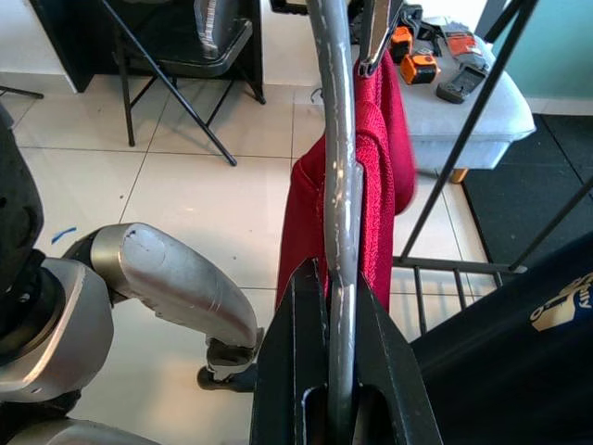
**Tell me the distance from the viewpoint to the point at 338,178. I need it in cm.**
Approx. 6.7 centimetres

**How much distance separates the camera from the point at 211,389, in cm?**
Approx. 88.8 centimetres

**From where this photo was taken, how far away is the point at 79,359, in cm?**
Approx. 35.7 centimetres

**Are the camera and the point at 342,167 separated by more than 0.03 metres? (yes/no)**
Yes

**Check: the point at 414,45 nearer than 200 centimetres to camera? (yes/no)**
Yes

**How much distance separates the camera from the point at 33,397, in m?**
Approx. 0.325 metres

